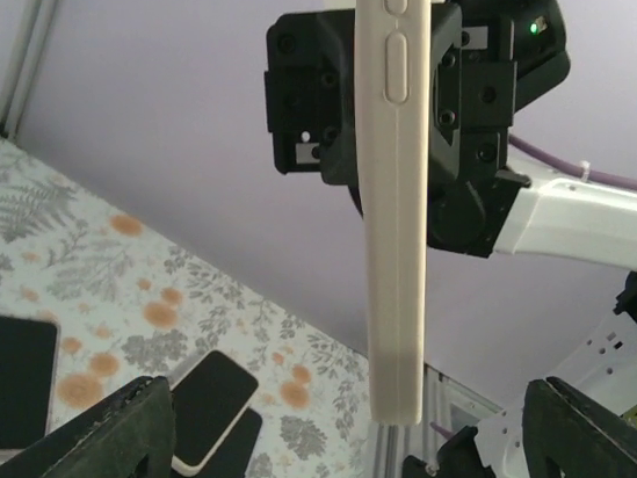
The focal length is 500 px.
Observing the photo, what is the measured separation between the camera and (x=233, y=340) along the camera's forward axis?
0.666 metres

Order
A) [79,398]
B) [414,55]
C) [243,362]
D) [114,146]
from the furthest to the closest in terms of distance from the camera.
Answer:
[114,146] → [243,362] → [79,398] → [414,55]

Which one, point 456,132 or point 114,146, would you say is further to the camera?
point 114,146

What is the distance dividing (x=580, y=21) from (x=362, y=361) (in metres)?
0.552

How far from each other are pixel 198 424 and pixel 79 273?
24.7 cm

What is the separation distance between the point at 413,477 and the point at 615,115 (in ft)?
1.735

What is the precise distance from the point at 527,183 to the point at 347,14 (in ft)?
0.575

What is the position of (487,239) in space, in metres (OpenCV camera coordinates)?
(0.106, 0.000, 0.311)

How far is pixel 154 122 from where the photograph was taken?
29.80 inches

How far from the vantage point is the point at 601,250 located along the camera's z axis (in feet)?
1.089

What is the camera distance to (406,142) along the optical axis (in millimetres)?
88

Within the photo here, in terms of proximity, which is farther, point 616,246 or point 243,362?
point 243,362

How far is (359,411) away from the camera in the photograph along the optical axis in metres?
0.682

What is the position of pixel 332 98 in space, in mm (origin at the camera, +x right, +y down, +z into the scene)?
(6, -57, 202)

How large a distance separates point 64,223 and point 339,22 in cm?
60.9

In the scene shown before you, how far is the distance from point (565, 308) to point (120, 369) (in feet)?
2.070

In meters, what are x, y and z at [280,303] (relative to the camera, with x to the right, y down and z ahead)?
(-0.063, 0.106, 0.844)

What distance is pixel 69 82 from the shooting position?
2.479 feet

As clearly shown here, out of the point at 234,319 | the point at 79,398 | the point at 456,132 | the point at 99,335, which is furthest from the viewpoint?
the point at 234,319

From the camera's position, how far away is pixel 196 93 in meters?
0.729

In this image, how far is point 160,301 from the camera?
65.4 centimetres

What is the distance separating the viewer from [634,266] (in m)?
0.340

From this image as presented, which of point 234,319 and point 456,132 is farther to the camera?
point 234,319
